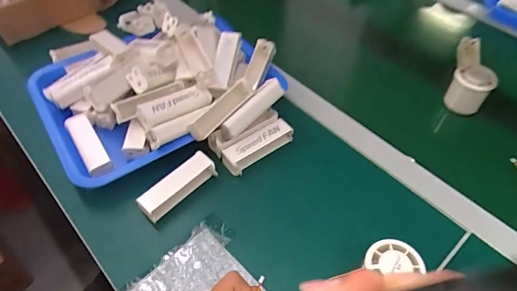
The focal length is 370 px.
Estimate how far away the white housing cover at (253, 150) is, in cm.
52.1
